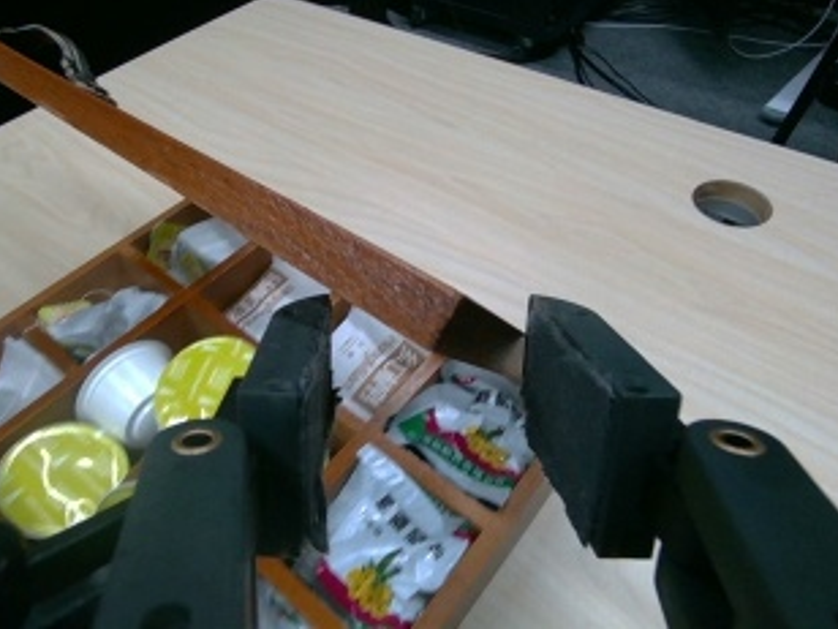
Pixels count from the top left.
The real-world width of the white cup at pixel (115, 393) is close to 3.2 centimeters.
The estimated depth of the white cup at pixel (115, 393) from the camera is 27.2 centimeters.
